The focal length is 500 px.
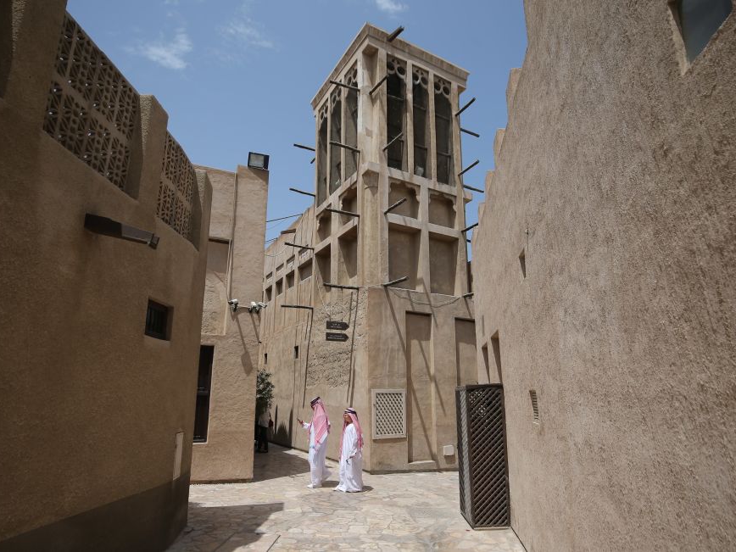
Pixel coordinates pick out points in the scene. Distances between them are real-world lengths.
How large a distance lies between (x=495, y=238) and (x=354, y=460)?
17.5ft

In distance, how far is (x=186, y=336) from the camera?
6290 millimetres

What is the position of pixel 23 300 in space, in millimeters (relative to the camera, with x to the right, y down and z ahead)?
(-2322, 165, 3441)

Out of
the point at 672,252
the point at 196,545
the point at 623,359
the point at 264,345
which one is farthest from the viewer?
the point at 264,345

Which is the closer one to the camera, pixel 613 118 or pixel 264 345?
pixel 613 118

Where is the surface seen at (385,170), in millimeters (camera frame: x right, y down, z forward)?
(504, -3019, 14414)

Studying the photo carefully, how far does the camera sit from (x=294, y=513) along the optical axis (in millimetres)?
7660

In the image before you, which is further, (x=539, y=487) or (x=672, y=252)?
(x=539, y=487)

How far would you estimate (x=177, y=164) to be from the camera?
20.8 ft

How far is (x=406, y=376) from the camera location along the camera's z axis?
42.5ft

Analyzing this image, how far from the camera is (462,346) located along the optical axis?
1389cm

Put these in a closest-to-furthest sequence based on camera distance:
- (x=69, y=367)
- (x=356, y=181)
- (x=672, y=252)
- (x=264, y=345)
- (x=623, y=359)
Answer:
(x=672, y=252)
(x=623, y=359)
(x=69, y=367)
(x=356, y=181)
(x=264, y=345)

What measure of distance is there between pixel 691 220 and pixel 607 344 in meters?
1.09

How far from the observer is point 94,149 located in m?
4.46

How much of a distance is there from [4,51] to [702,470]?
4521 mm

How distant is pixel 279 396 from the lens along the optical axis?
61.5 ft

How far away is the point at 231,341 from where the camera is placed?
34.6 feet

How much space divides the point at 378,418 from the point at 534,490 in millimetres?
7767

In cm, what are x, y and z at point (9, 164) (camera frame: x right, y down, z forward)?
(-233, -72, 333)

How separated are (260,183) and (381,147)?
438 cm

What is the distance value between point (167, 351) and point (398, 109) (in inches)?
484

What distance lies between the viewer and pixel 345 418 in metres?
10.5

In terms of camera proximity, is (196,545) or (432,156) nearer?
(196,545)
